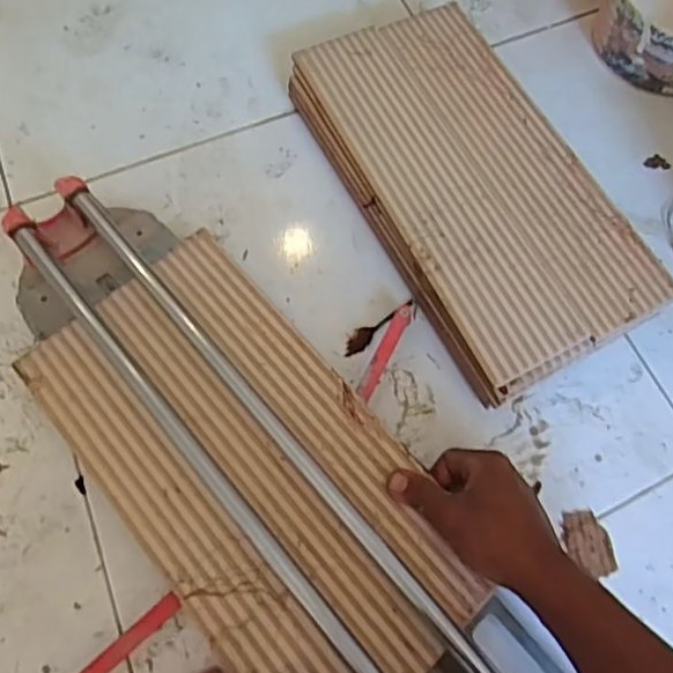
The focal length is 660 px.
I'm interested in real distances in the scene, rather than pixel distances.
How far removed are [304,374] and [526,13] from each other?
0.55 metres

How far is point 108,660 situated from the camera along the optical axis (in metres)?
0.53

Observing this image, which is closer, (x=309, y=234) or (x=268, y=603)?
(x=268, y=603)

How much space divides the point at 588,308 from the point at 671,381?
0.411ft

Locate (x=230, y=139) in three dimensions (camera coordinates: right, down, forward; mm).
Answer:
(-115, -219, 702)

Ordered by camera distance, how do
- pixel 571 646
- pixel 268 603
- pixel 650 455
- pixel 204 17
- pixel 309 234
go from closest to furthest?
pixel 571 646, pixel 268 603, pixel 650 455, pixel 309 234, pixel 204 17

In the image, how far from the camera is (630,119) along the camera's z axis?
2.300ft

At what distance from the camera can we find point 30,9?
0.76 metres

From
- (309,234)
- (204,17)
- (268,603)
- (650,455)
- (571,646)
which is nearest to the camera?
(571,646)

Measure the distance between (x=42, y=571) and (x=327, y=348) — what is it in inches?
11.23

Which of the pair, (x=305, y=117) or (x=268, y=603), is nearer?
(x=268, y=603)

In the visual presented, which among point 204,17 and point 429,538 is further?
point 204,17

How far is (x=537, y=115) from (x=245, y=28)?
36.7cm

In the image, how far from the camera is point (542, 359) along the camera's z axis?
1.823 ft

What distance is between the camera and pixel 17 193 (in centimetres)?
68.5

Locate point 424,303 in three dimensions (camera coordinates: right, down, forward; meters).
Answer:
(0.084, -0.034, 0.614)

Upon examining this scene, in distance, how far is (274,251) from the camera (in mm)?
656

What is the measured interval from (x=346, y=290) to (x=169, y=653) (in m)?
0.32

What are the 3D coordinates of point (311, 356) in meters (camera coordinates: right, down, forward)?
(-0.020, 0.013, 0.588)

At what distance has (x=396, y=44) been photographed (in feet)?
2.17

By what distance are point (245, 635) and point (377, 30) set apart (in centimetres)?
57.3

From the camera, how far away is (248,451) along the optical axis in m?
0.57

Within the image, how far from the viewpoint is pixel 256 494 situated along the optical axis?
557mm
